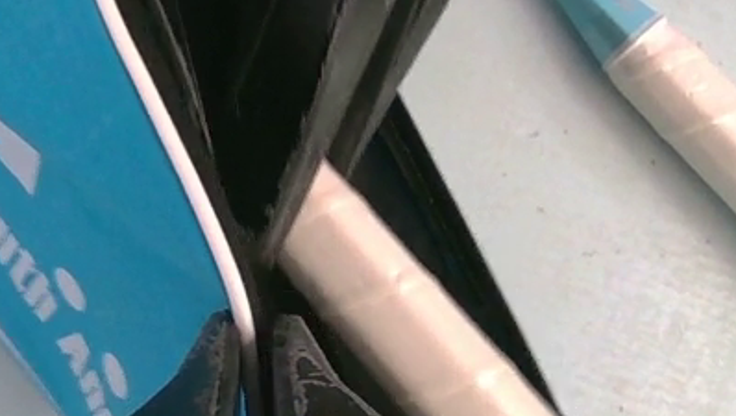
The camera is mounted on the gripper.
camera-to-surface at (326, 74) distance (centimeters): 15.8
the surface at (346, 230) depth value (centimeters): 17.6
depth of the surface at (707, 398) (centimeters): 27.4
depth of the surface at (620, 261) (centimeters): 28.0
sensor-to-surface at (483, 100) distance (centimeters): 28.5
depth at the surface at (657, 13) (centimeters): 27.4
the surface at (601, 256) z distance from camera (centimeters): 27.9
